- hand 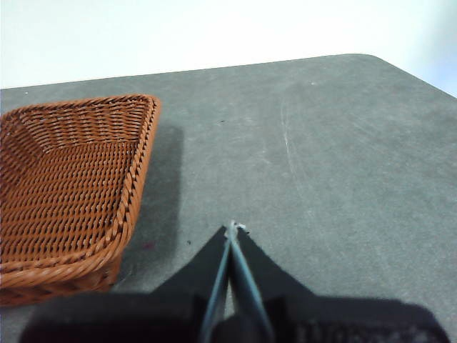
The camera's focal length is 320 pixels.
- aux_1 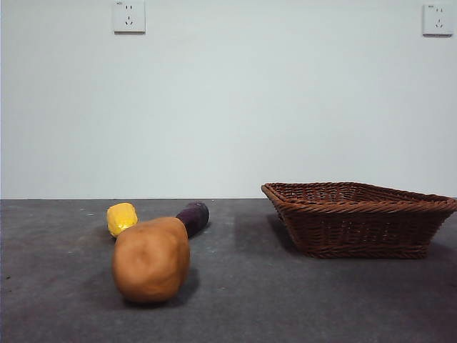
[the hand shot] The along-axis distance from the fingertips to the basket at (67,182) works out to 21.2 centimetres.
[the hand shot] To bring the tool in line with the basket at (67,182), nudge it left.
